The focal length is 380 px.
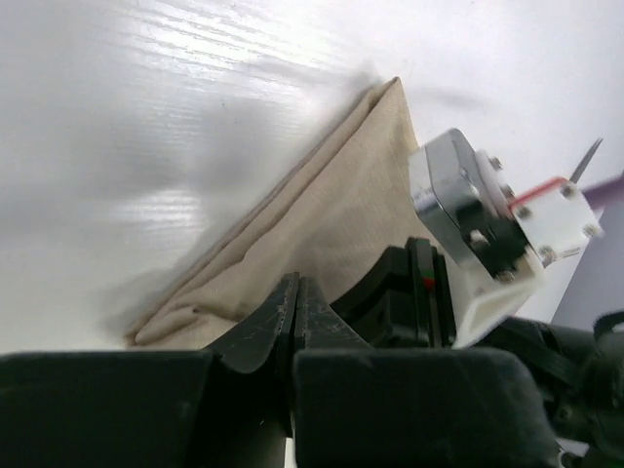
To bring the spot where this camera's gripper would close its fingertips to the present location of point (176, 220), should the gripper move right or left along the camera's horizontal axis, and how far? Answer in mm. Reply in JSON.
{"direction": "left", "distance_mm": 60}

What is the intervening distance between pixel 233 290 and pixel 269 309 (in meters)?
0.112

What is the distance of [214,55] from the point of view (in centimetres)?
16.1

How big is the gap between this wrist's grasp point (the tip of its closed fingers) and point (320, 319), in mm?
55

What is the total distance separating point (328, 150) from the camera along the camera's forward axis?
220 mm

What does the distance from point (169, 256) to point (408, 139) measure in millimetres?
166

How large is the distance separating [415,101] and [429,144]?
114 millimetres

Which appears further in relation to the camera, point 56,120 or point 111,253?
point 111,253

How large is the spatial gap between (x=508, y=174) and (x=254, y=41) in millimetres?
299

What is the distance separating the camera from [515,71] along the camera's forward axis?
308 mm

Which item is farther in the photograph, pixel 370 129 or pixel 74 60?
pixel 370 129

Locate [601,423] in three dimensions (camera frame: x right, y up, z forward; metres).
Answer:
(0.110, -0.071, 0.145)

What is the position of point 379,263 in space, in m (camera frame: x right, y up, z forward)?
(0.032, -0.012, 0.187)

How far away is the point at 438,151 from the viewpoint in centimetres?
14.3

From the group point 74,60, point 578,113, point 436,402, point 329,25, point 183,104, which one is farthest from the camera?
point 578,113

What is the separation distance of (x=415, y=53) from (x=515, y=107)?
150 millimetres

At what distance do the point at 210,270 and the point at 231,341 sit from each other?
0.127m

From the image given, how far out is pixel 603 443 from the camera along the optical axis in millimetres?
149

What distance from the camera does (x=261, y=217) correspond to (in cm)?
21.0

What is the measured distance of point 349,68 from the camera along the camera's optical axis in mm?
207

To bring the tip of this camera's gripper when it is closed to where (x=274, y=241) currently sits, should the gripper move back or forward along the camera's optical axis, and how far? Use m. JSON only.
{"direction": "forward", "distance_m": 0.073}

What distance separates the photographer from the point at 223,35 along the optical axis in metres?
0.160

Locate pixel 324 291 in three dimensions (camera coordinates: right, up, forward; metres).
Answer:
(0.007, -0.036, 0.269)

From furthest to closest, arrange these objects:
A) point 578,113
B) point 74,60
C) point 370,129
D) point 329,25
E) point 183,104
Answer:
point 578,113
point 370,129
point 329,25
point 183,104
point 74,60

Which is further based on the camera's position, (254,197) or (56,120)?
(254,197)

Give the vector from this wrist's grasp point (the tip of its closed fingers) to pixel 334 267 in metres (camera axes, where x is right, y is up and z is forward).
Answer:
(0.020, -0.003, 0.115)

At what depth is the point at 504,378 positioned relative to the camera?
0.033 m
